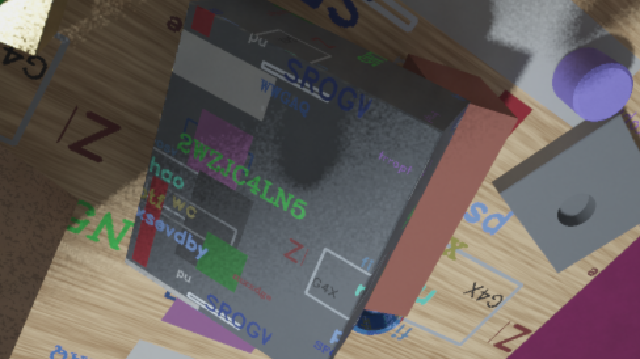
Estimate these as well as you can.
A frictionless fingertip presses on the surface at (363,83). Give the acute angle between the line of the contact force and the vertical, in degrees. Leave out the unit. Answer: 90
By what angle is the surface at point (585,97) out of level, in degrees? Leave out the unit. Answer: 2
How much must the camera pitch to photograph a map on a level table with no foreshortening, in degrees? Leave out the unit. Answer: 32
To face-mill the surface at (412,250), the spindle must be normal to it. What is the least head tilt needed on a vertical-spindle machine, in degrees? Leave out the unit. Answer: 0
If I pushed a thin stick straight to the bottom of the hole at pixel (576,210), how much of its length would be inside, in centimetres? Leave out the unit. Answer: 0.7
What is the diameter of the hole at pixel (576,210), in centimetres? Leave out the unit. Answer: 1.8
